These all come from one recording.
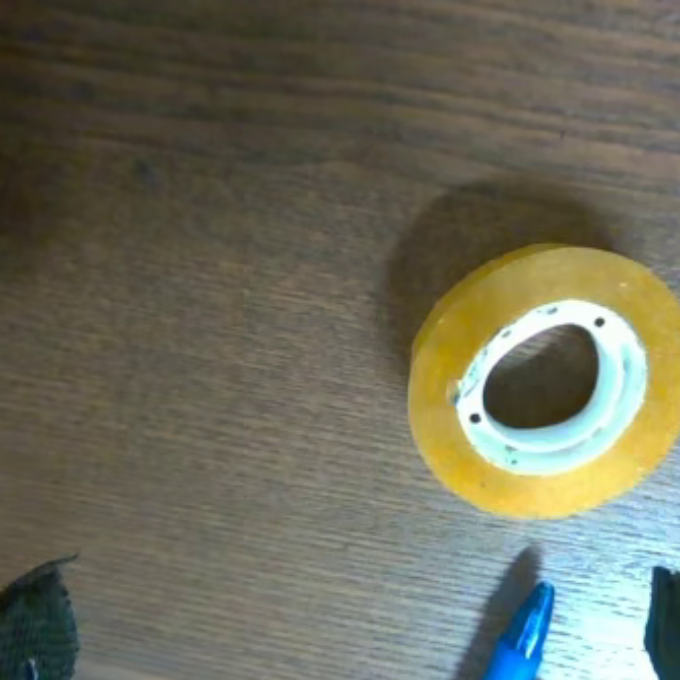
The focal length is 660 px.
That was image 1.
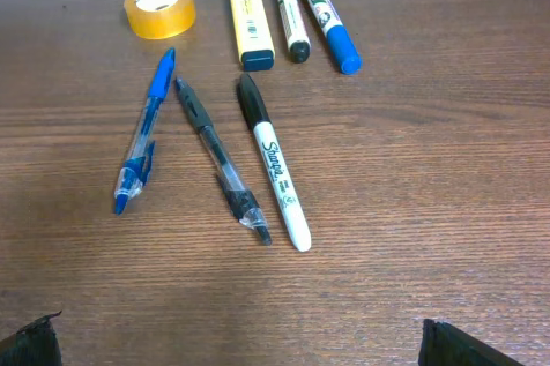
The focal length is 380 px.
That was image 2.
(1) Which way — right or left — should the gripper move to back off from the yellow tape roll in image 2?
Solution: right
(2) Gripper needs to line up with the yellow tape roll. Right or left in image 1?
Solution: right
